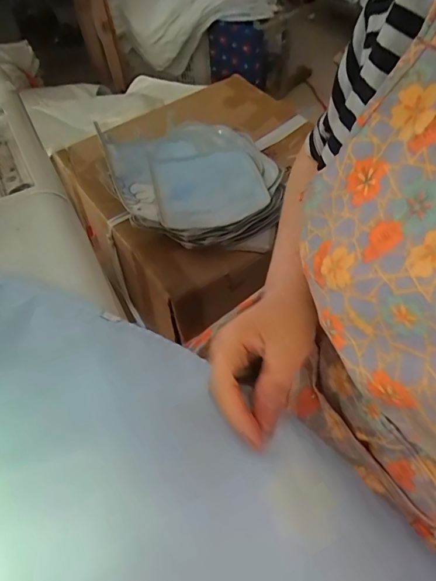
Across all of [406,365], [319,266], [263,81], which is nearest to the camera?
[406,365]

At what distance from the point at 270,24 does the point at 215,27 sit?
0.695ft

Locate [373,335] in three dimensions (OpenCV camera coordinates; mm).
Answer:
(93, 27, 231)

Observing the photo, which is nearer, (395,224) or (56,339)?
(395,224)

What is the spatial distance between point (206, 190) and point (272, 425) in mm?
587

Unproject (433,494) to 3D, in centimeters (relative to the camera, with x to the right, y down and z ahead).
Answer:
(14.4, 13.6, 25.9)

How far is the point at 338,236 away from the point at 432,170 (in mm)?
67

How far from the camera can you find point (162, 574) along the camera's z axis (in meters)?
0.219

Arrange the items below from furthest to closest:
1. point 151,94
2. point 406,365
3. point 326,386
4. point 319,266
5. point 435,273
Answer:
1. point 151,94
2. point 326,386
3. point 319,266
4. point 406,365
5. point 435,273

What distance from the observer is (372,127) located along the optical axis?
23.5 cm

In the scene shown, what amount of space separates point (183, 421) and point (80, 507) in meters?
0.076

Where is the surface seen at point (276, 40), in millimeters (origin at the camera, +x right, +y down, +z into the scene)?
(223, -958, 1482)

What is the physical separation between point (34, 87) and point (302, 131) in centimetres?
132.7

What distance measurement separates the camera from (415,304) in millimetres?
197

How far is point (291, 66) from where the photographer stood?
68.50 inches

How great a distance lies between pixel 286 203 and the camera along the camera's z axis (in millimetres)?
414

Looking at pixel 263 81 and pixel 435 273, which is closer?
pixel 435 273

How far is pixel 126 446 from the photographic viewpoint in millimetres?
244

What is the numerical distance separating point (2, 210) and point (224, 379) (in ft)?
0.942

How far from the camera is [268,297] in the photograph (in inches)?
12.06

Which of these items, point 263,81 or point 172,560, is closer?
point 172,560

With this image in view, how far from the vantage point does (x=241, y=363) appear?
259 millimetres

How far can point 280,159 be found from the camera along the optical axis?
0.856 m
